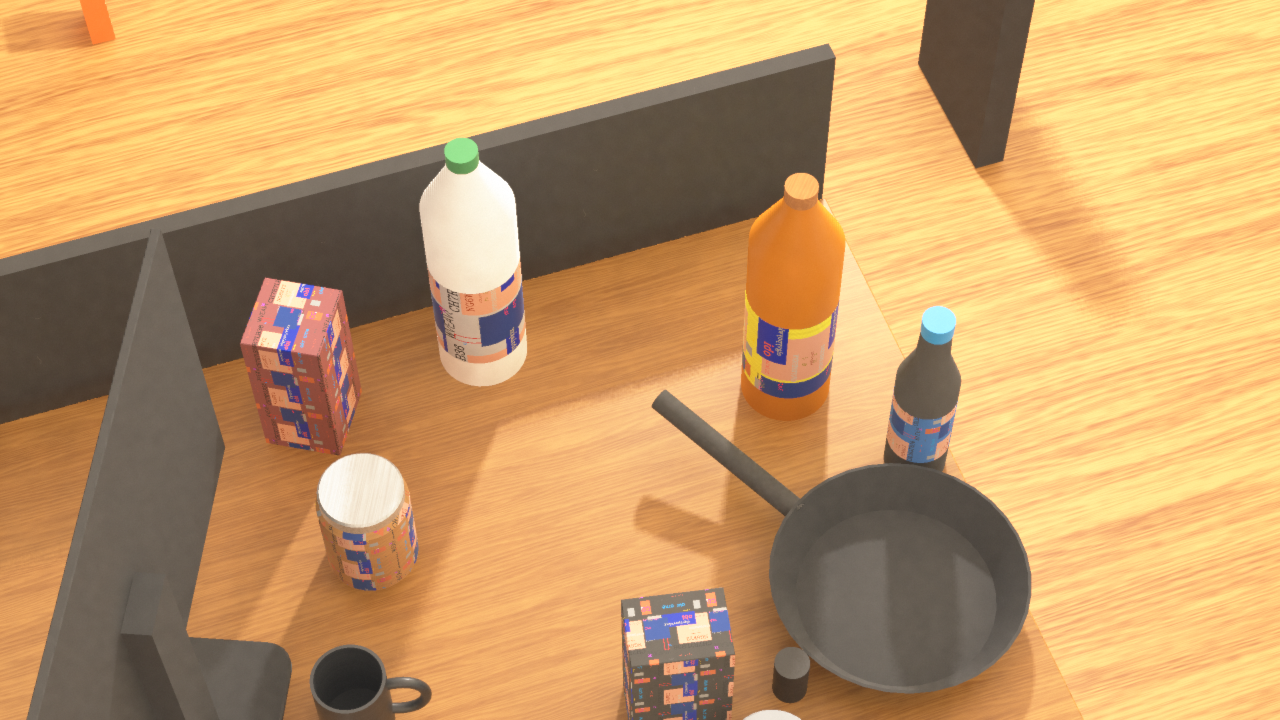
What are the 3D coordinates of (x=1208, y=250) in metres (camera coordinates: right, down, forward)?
(0.866, -0.167, 3.413)

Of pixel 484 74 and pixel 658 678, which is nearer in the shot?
pixel 658 678

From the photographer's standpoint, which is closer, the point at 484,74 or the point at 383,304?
the point at 383,304

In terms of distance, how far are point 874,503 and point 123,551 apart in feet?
2.40

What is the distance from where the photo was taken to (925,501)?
2.13 meters

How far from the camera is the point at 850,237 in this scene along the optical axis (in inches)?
135.09

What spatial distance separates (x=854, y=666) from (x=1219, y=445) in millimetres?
1341

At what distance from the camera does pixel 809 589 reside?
208.8cm

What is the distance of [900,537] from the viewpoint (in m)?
2.12

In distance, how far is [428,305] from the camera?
2.33 meters

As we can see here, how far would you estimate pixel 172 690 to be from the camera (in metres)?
1.84

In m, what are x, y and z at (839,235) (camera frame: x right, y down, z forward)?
(0.180, -0.112, 2.021)

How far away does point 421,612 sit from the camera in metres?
2.08

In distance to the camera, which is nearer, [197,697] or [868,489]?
[197,697]

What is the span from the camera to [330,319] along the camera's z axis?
2.06m

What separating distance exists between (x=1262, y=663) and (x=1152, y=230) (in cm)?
73.9

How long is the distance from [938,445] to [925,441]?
0.063 ft

